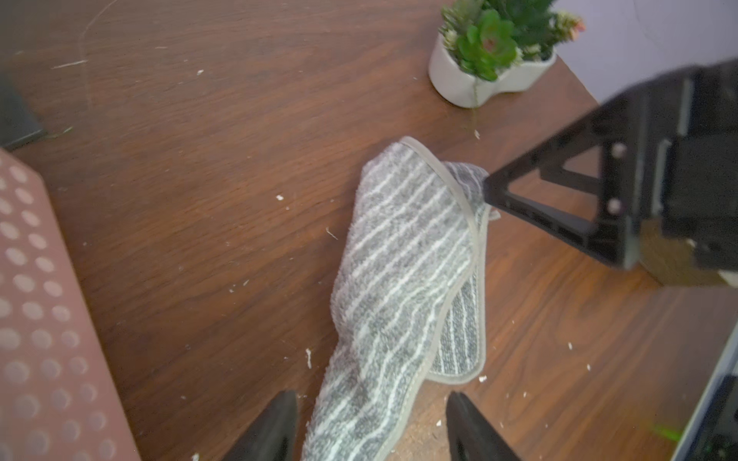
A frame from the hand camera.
Question: The white pot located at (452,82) left of the gripper?
Answer: No.

Question: What's the vertical misalignment between the gripper heading and the white pot, seen in the wrist cam?
Answer: 10.3 cm up.

Question: what's the forward distance to the white pot from the fingertips along the approach axis
Answer: 26.2 cm.

